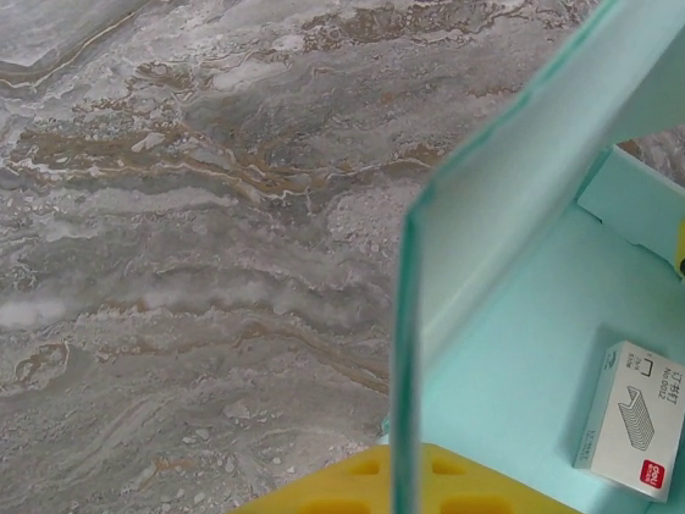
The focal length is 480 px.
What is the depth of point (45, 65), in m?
0.251
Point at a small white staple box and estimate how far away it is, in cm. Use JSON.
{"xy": [639, 408], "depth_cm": 19.2}
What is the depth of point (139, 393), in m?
0.196
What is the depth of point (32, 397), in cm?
19.4
